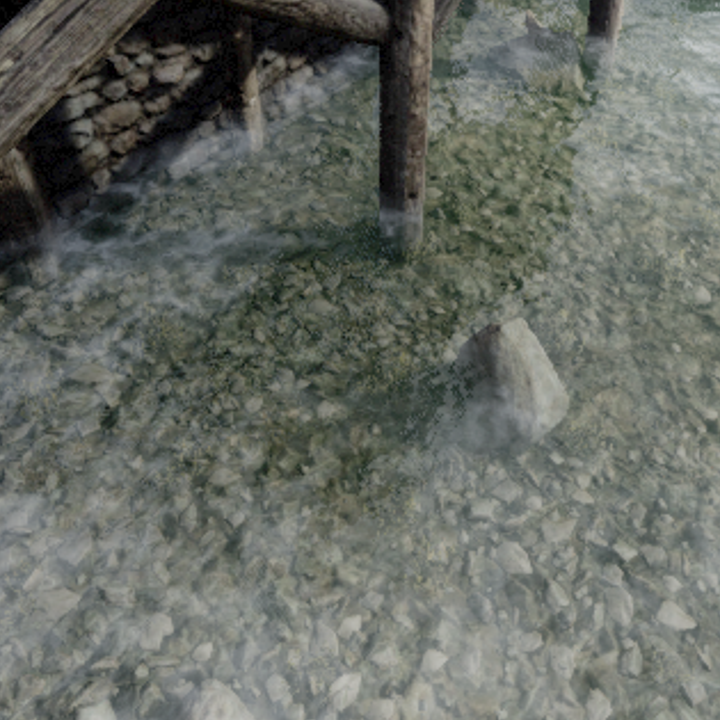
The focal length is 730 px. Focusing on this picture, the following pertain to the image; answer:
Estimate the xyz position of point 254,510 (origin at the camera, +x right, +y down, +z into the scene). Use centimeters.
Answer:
(-67, 100, 551)

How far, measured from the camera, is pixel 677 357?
6.43 meters

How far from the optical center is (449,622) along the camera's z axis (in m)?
5.02

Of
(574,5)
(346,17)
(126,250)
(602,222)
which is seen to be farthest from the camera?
(574,5)

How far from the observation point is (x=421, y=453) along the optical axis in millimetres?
5806

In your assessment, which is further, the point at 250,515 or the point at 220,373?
the point at 220,373

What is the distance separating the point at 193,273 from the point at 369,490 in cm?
266

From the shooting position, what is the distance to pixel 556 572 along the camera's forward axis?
5.17m

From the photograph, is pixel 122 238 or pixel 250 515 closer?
pixel 250 515

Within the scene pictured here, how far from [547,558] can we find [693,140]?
6.19 metres

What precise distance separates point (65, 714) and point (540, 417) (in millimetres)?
3443

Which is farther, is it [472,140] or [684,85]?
[684,85]

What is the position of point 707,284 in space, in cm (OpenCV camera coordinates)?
(358, -77, 700)

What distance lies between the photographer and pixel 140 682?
485cm

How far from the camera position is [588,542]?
5.34 meters

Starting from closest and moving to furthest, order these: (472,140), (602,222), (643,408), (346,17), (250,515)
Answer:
(346,17) → (250,515) → (643,408) → (602,222) → (472,140)

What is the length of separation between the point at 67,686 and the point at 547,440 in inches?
137

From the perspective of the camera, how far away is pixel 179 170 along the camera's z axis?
7439mm

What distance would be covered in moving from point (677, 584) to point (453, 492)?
5.65 feet

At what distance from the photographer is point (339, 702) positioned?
473 centimetres

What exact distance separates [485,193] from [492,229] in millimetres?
608

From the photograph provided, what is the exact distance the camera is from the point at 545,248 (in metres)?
7.31

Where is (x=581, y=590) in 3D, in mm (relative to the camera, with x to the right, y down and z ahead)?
(1564, 1573, 5120)
